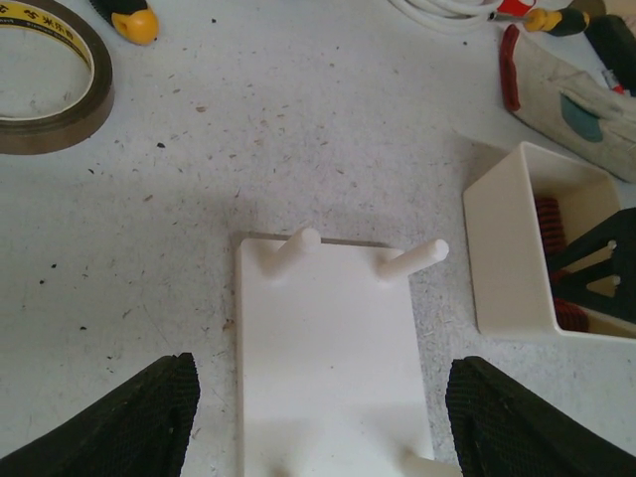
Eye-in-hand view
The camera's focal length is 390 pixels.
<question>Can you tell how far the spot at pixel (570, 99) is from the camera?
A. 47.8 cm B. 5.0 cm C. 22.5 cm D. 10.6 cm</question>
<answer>A</answer>
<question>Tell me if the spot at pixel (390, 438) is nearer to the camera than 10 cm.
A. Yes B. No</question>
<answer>B</answer>
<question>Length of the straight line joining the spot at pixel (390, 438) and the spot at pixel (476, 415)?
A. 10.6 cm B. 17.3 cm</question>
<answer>B</answer>
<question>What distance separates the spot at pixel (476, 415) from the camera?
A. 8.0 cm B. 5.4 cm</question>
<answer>A</answer>
